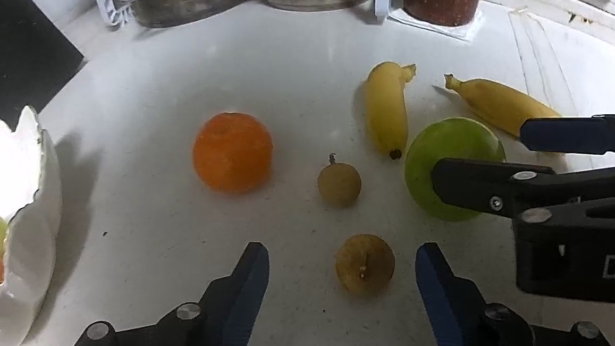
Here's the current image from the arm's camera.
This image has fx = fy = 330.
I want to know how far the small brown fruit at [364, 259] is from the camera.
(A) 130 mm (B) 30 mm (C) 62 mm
A
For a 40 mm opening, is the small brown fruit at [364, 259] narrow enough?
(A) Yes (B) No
A
